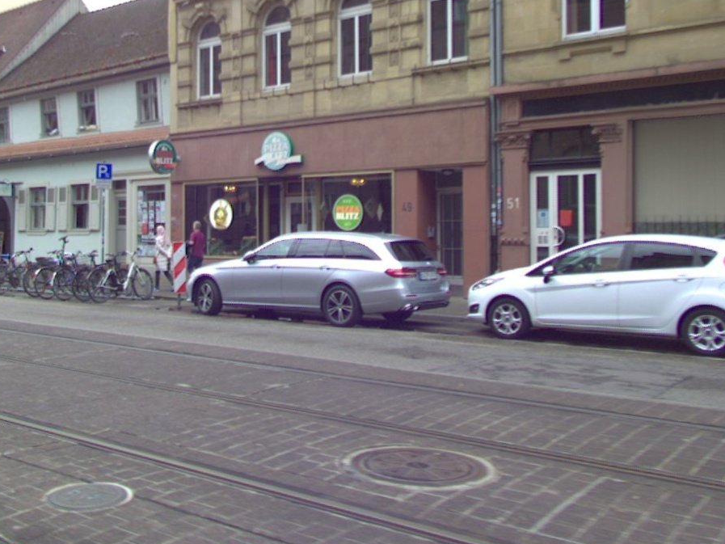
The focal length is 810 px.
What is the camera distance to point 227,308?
14106 millimetres

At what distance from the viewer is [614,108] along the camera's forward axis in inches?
616

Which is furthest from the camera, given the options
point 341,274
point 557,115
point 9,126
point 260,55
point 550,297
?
point 9,126

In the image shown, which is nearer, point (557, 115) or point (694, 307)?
point (694, 307)

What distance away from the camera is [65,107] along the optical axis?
25093mm

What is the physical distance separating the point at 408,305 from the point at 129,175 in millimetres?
13231

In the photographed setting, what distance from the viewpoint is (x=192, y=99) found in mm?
21519

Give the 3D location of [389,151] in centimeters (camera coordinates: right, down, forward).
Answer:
(57, -259, 1797)

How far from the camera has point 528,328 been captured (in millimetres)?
11814

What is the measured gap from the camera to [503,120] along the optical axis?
1671 cm

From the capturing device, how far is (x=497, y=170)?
16919 mm

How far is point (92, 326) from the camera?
1249 centimetres

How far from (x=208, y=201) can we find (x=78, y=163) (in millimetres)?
5309

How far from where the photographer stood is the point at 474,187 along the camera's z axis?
16962 mm

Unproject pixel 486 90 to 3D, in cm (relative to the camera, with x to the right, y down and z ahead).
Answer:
(249, -361, 1696)

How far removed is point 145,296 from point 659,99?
438 inches

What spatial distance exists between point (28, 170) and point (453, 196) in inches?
587

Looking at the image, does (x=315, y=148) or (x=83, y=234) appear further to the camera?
(x=83, y=234)

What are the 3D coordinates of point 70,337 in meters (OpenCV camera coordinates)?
(-3.83, 0.86, 10.23)

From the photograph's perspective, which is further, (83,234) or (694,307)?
(83,234)

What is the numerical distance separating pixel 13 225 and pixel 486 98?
681 inches

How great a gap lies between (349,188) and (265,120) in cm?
332

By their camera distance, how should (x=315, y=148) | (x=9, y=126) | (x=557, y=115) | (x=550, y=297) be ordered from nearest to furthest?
(x=550, y=297) < (x=557, y=115) < (x=315, y=148) < (x=9, y=126)
